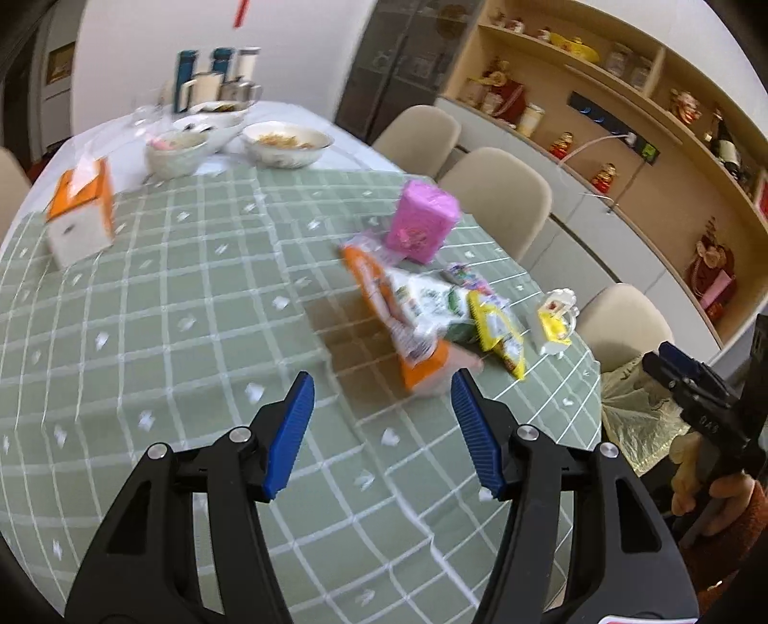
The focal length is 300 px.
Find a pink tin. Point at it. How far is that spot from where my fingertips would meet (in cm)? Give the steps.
Where the fingertips would meet: at (381, 382), depth ≈ 13.1 cm
Pink tin: at (427, 213), depth ≈ 35.3 cm
Forward = object depth - fingertip depth = 35.3 - 13.1 = 22.2 cm
Right of the fingertips ≈ 5.8 cm
Down from the fingertips ≈ -15.0 cm
Total distance = sqrt(forward^2 + right^2 + down^2) = sqrt(22.2^2 + 5.8^2 + (-15.0)^2) = 27.4 cm
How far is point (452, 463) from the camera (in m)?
0.23
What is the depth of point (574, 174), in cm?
86.0
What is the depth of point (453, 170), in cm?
100.6
